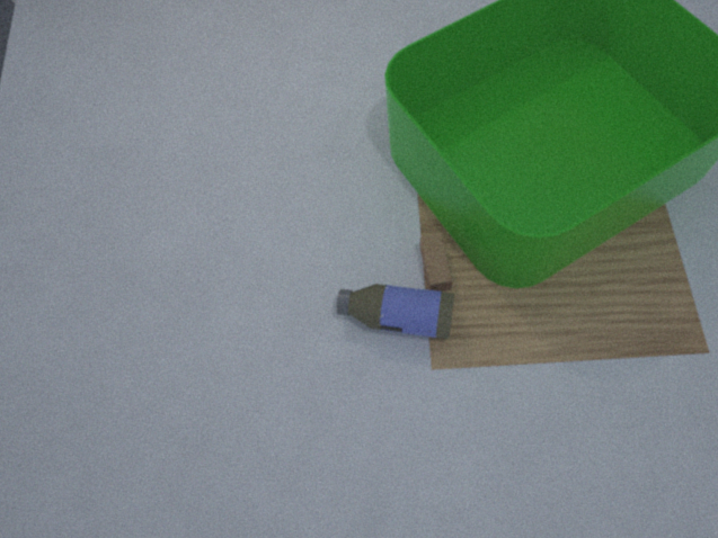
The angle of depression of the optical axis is 64 degrees.
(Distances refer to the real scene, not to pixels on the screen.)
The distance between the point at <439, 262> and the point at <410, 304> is 73 mm.
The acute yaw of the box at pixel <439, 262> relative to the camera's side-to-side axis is 82 degrees.
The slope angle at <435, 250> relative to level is 0 degrees.
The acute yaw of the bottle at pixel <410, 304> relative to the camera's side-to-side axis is 10 degrees.
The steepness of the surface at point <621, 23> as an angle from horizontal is 90 degrees.
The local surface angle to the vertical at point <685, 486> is 90 degrees.
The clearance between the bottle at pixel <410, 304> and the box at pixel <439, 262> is 8 mm.
